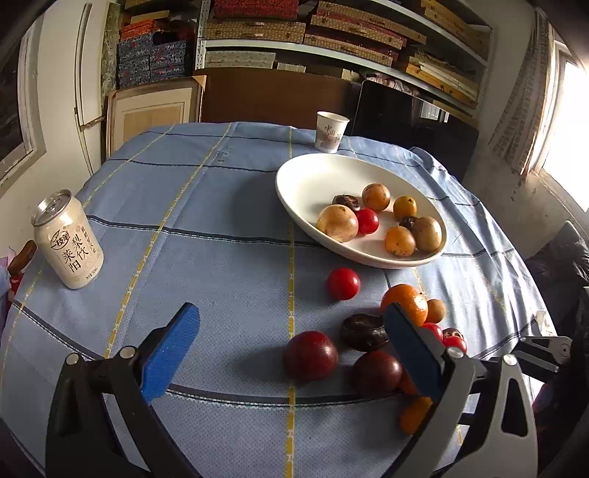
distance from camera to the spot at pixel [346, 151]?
Roughly 504 millimeters.
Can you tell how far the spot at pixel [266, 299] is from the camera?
Roughly 201 millimeters.
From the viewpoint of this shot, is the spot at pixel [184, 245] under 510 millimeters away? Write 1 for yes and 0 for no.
1
